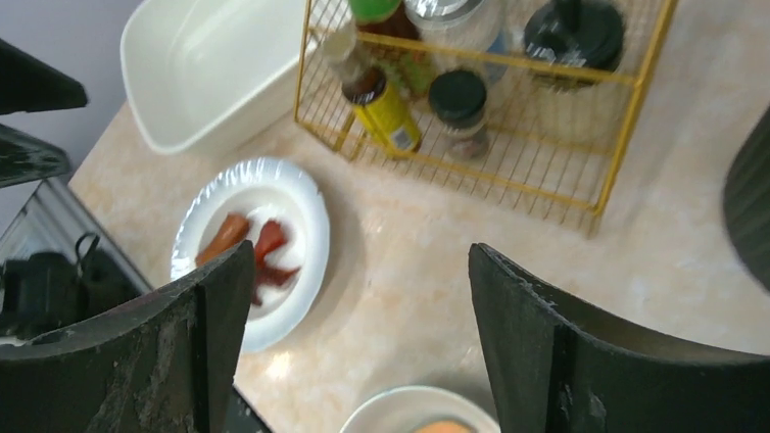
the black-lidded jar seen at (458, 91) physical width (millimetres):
34
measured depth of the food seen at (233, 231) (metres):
0.496
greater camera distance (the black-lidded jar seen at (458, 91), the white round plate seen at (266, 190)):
white round plate
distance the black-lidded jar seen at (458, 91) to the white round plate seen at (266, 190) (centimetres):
26.9
